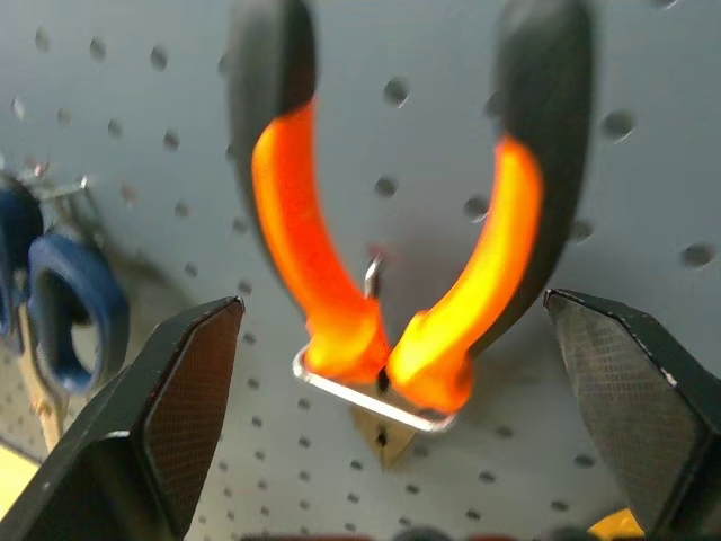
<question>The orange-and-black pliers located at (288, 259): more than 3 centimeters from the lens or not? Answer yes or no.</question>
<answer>yes</answer>
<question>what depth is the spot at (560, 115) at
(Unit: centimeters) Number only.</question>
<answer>6.0</answer>
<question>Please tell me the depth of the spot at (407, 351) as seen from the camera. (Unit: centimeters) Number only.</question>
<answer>9.5</answer>
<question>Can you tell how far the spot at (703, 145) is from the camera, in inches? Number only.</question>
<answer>3.7</answer>
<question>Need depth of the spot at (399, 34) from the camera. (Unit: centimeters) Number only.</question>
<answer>10.7</answer>
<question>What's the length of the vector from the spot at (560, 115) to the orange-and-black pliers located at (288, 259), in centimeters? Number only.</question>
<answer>5.0</answer>
